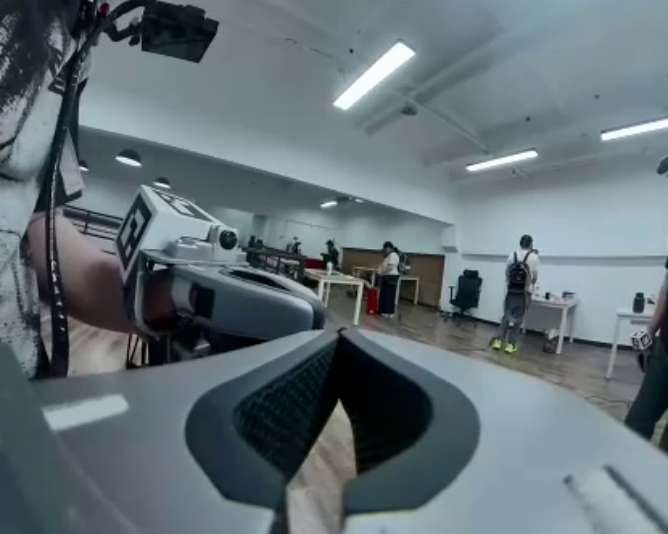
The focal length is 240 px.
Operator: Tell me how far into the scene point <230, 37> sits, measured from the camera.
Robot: Approximately 219.3 centimetres.
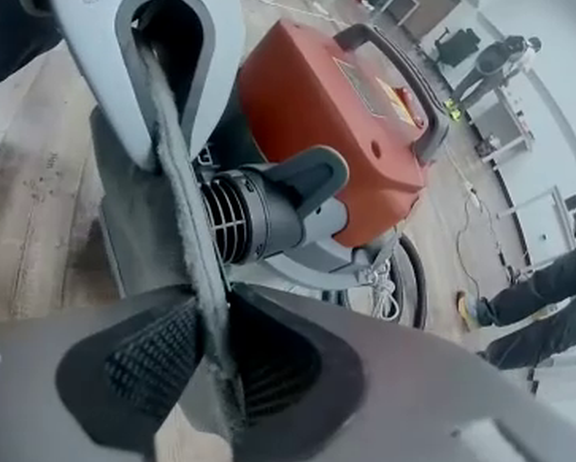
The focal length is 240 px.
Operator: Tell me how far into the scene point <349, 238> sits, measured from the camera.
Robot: Approximately 21.6 centimetres.
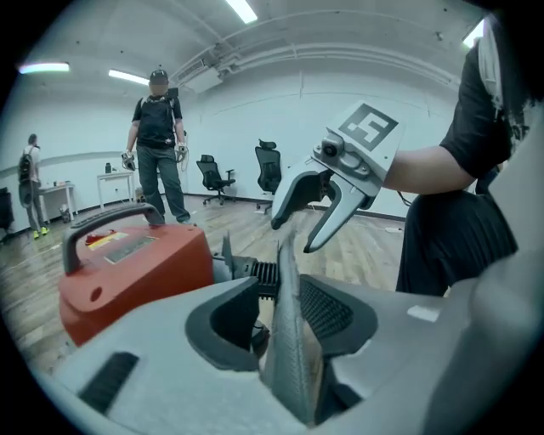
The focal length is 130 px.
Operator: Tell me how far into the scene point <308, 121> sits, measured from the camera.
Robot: Approximately 208.2 centimetres.
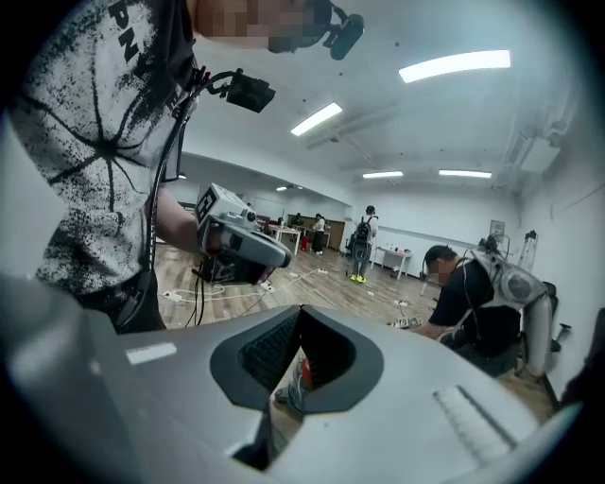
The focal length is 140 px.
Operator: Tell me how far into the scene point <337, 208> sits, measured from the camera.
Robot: Approximately 440.7 centimetres.
